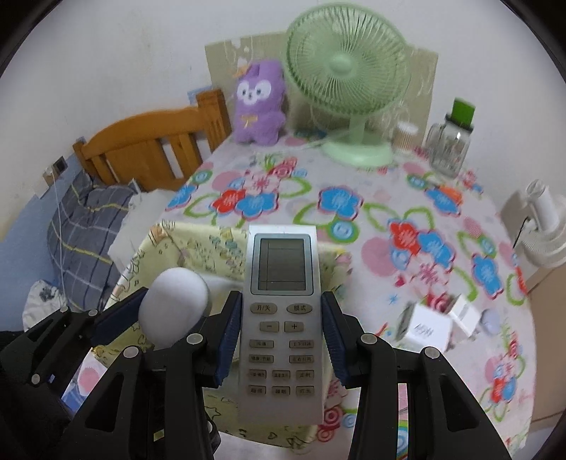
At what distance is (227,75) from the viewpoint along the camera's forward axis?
45.1cm

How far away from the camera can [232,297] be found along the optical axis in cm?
11.0

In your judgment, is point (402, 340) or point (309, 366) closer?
point (309, 366)

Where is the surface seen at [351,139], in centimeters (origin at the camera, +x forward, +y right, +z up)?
(42.7, 15.5, 22.7)

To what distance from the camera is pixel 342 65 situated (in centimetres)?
23.4

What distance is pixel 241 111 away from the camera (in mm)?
445

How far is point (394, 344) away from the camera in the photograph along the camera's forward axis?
20.0 cm

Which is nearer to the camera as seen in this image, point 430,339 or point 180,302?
point 180,302

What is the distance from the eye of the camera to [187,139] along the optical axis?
60.6 centimetres

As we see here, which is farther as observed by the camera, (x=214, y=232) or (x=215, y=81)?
(x=215, y=81)

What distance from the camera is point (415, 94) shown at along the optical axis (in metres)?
0.372

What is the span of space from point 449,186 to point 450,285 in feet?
0.856

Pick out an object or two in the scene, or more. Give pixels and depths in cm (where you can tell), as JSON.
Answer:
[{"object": "white plug adapter", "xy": [465, 315]}, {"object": "white box", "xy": [426, 331], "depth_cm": 17.9}]

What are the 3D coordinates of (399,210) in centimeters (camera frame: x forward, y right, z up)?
(32.5, 19.9, 5.4)

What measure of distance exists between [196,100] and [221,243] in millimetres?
569

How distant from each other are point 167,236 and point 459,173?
627 mm

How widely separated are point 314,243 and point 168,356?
102 mm

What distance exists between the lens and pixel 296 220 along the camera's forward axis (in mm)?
327
